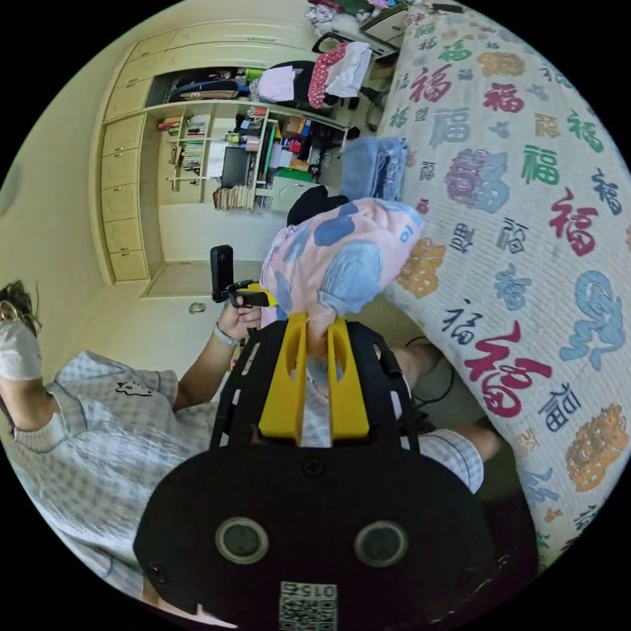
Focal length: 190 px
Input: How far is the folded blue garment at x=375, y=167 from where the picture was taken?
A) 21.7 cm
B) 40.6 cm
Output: B
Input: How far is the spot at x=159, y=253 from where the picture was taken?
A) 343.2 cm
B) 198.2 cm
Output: B
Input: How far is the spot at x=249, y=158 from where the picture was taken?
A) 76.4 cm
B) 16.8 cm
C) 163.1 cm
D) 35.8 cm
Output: C
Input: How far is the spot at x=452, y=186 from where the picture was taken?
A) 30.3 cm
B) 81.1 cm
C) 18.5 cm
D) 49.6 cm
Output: A
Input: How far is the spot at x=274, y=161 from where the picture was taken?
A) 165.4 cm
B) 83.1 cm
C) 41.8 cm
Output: A
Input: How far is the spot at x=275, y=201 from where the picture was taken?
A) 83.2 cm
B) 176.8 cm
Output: B
